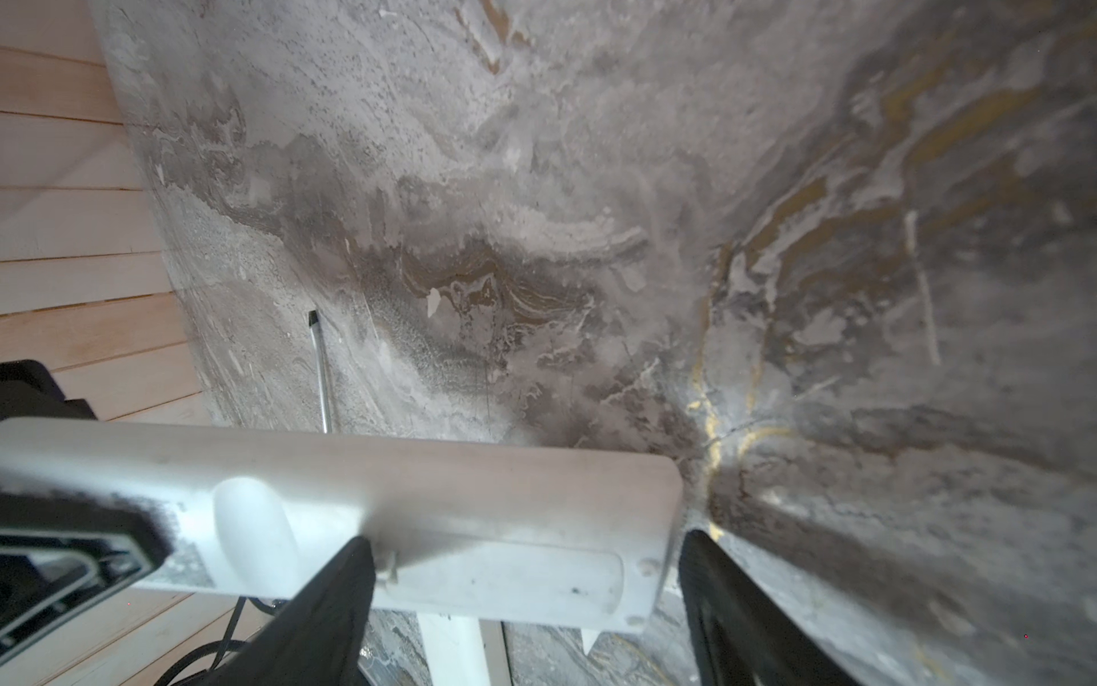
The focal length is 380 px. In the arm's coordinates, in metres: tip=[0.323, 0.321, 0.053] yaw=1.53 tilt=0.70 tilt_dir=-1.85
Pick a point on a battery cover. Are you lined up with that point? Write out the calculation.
Battery cover: at (504, 579)
Where the gripper would land if lowered vertically: (520, 555)
Gap right in the image: about -0.001 m
Gap up in the image: about -0.005 m
Image right, in the arm's axes = (cos(yaw), sin(yaw)) = (cos(1.53), sin(1.53)) = (0.041, 0.999)
Image up, in the arm's axes = (-sin(yaw), cos(yaw)) = (-0.999, 0.041)
Move = gap right * image right + gap up * image up = -0.001 * (0.041, 0.999) + (-0.005) * (-0.999, 0.041) = (0.005, -0.001) m
New position = tip + move = (0.323, 0.321) + (0.005, -0.001) = (0.328, 0.320) m
Distance to move = sqrt(0.005^2 + (-0.001)^2) = 0.005 m
Lined up (within 0.02 m)? 0.005 < 0.02, so yes
